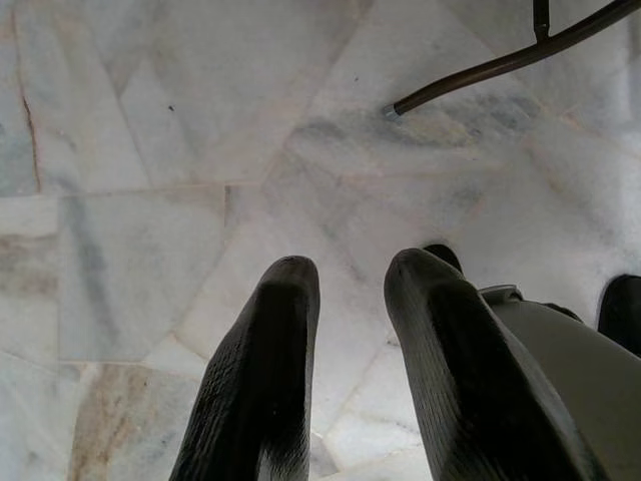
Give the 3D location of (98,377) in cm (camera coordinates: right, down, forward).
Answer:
(-43.7, 26.5, 78.2)

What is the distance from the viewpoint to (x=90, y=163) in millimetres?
810

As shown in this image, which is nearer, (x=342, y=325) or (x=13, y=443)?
(x=342, y=325)

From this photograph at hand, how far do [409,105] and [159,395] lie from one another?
672mm

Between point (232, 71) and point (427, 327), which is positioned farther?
point (232, 71)

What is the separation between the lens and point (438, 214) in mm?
662

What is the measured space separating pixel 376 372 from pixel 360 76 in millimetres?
498

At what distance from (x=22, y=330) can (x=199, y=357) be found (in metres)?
0.399

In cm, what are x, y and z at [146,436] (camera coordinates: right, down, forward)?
(-33.4, 36.7, 75.7)

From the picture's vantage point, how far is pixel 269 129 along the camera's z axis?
0.723 m

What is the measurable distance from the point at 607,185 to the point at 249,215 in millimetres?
576

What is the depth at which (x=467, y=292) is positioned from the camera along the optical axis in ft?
0.240

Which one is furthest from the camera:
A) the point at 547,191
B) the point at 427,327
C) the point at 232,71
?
the point at 232,71

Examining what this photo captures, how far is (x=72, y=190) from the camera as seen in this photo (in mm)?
816

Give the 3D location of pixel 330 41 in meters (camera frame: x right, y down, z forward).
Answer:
(0.008, -0.345, 0.709)

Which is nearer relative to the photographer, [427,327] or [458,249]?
[427,327]

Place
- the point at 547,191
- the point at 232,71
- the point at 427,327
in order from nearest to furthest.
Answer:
the point at 427,327 < the point at 547,191 < the point at 232,71

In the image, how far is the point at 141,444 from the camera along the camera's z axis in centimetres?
75.9

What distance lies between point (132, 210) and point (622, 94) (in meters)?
0.854

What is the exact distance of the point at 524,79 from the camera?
0.647 meters

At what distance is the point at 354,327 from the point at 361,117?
35.3 cm

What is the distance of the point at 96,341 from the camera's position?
78.5 centimetres

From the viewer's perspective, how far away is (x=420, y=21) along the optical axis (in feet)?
2.230
